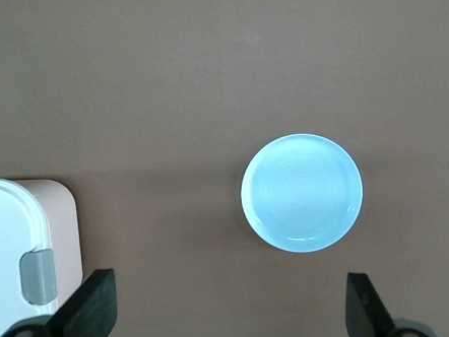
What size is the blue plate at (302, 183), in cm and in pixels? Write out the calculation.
True size ≈ 18.3 cm
Edges: (259, 235), (344, 151)
Apparent size = √((344 − 259)² + (235 − 151)²) = 120 px
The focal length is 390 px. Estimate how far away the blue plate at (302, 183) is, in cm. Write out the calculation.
Distance from the camera = focal length × true size ÷ apparent size = 390 × 18.3 ÷ 120 = 59.5 cm
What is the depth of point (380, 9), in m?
0.59
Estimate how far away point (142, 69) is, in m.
0.60
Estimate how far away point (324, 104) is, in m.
0.60
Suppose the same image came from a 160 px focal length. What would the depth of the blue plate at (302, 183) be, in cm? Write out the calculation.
Distance from the camera = focal length × true size ÷ apparent size = 160 × 18.3 ÷ 120 = 24.4 cm
